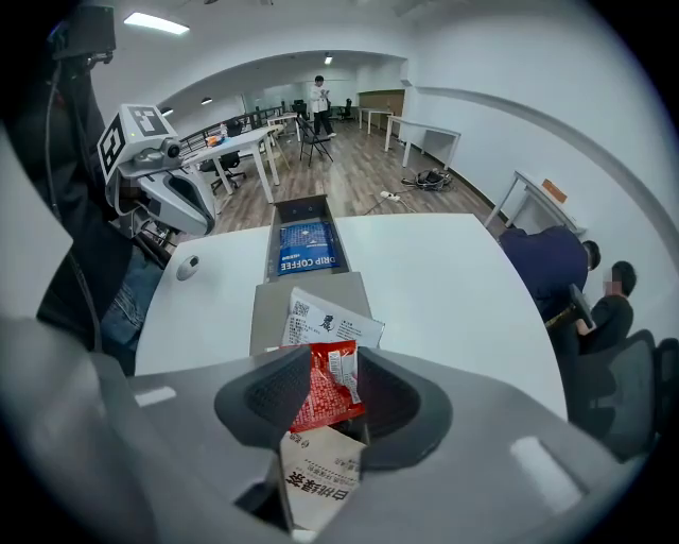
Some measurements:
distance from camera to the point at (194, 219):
5.5 inches
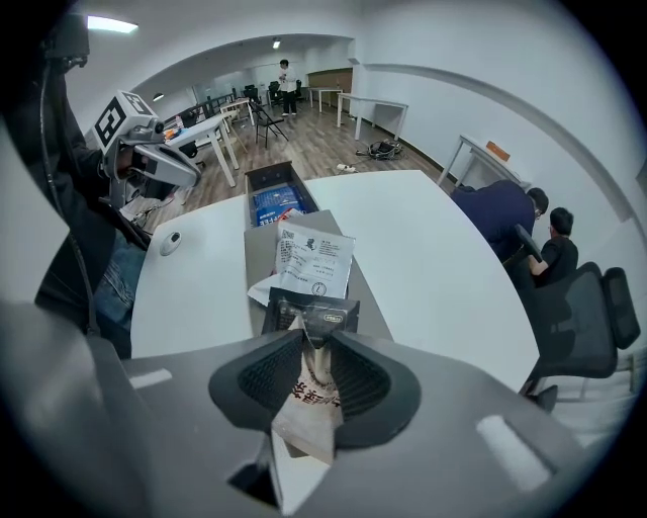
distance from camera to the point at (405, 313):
7.7 inches
